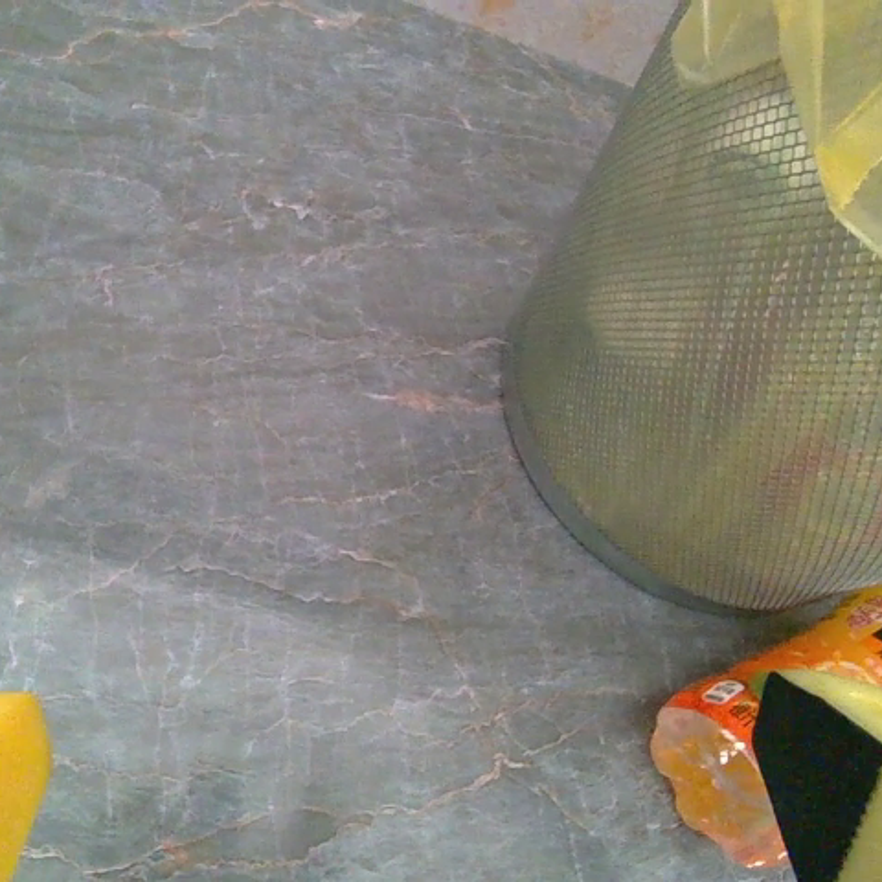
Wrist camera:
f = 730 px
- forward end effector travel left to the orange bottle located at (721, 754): 115mm
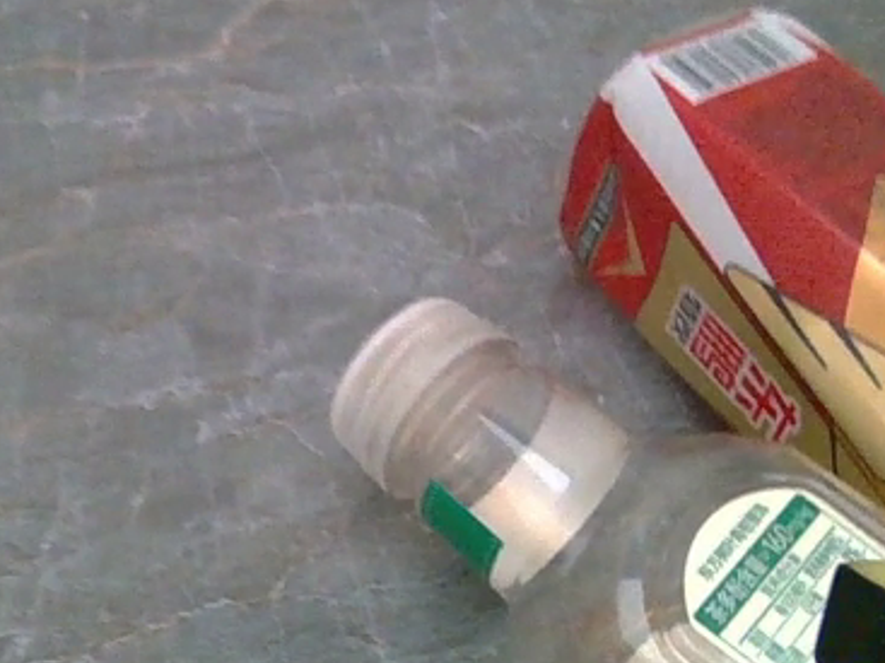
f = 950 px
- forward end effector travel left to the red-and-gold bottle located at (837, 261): 93mm
